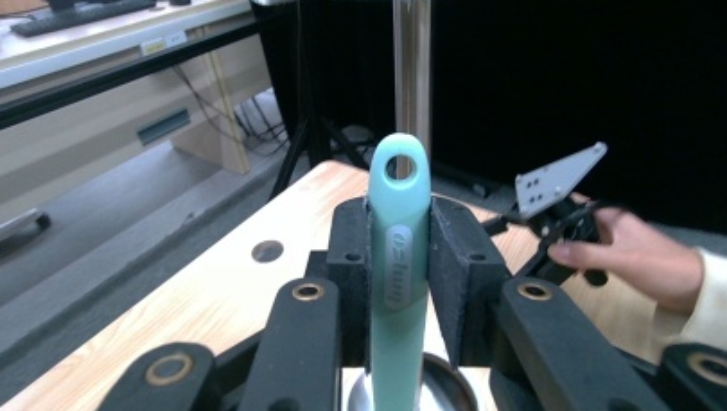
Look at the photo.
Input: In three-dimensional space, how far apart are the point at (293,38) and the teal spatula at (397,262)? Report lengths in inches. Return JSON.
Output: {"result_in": 58.2}
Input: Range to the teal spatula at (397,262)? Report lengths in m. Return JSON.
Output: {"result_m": 0.107}
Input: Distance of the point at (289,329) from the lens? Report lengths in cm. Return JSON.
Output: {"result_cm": 6.0}
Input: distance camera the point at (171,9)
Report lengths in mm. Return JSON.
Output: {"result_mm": 1382}
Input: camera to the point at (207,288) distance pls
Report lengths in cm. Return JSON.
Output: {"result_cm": 53.9}
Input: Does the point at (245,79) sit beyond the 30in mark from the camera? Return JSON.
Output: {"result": true}
